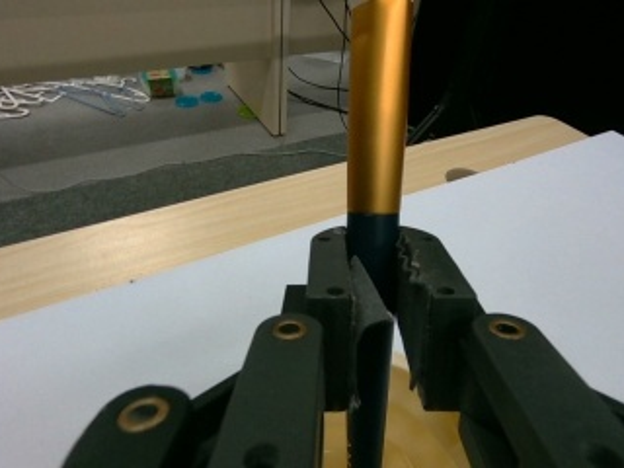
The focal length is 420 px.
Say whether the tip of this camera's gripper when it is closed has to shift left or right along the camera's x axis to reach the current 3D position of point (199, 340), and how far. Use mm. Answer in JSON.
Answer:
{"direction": "left", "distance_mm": 86}

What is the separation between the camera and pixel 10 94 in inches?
72.62

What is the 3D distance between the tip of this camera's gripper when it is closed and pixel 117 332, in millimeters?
216

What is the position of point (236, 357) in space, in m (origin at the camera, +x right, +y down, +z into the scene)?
(-0.045, 0.075, 0.261)

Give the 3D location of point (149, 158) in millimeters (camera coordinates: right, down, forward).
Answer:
(-592, -274, 1580)

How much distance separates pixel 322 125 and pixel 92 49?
0.903 meters

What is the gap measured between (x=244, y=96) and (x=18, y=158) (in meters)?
0.881

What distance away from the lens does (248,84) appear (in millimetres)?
1826

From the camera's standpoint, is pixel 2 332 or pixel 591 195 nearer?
pixel 2 332

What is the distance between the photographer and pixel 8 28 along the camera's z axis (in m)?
1.148

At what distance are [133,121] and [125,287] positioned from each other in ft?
5.437

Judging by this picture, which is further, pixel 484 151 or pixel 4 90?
pixel 4 90

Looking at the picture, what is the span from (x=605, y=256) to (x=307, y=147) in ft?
4.710

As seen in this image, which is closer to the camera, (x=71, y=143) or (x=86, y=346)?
(x=86, y=346)

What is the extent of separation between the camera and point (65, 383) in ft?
0.806

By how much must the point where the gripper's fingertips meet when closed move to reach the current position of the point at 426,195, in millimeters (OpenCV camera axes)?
(93, -44, 288)

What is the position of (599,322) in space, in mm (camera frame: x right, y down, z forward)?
(212, 65, 298)

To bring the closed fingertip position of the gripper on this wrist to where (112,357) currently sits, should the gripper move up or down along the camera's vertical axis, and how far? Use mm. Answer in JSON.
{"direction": "down", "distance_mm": 66}

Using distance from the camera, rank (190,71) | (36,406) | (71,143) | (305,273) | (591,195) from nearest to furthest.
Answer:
(36,406)
(305,273)
(591,195)
(71,143)
(190,71)

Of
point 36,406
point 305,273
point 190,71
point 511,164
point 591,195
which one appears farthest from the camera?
point 190,71

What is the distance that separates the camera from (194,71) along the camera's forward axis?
2.173 meters

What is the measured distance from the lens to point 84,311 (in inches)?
11.13

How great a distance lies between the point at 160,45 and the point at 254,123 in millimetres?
535

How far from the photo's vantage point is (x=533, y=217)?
1.270 feet

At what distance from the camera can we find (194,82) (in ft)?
6.804

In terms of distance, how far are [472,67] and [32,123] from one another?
1633mm

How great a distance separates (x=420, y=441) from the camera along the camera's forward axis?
0.182 metres
